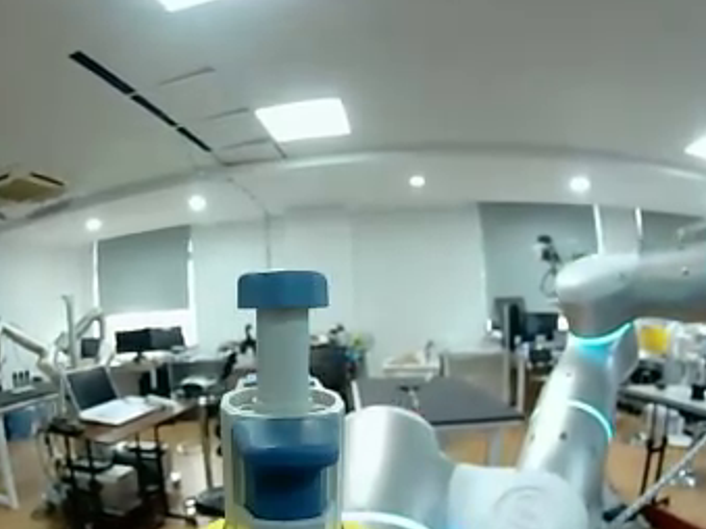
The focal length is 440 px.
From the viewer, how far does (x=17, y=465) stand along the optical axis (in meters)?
2.749

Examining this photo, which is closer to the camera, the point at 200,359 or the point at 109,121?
the point at 109,121

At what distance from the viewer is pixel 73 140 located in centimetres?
274.5

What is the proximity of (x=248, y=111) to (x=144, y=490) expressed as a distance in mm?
2639

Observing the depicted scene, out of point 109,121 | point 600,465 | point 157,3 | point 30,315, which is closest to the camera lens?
point 600,465

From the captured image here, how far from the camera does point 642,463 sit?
2743 mm

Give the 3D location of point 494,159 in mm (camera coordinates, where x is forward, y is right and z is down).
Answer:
(3848, 1300, -995)

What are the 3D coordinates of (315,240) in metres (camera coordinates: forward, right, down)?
(5.401, -0.448, -0.294)

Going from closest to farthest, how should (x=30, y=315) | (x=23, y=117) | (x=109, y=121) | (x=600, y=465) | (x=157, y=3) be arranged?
(x=600, y=465) < (x=157, y=3) < (x=23, y=117) < (x=109, y=121) < (x=30, y=315)

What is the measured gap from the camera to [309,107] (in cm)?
287.3

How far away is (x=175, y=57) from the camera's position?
83.19 inches

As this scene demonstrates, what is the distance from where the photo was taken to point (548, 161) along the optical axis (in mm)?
3824

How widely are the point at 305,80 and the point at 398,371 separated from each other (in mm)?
2314

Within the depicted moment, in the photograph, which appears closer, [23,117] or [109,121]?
[23,117]

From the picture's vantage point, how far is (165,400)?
2.170m

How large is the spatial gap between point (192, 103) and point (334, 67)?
946 millimetres

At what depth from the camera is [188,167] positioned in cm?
388.1

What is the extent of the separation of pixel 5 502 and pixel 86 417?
135.1 cm

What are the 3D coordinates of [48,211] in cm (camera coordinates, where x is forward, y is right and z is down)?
(398.4, -321.8, -74.6)

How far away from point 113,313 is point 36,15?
193.83 inches

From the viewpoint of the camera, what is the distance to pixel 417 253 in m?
5.328

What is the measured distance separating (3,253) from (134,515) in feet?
12.928
